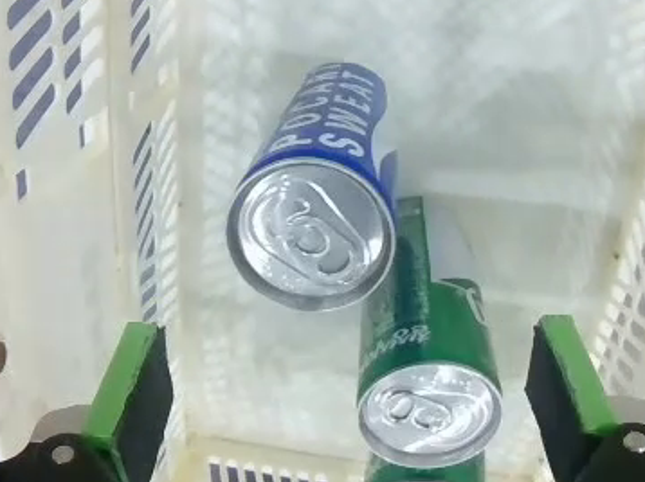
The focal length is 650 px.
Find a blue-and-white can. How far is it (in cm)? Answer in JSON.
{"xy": [316, 195], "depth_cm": 18.8}
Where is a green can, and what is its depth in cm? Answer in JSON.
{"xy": [427, 367], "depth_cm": 20.9}
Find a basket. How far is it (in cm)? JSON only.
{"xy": [11, 78], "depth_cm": 15.5}
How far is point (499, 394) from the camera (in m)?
0.210
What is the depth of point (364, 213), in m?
0.188
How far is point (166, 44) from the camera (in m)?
0.286
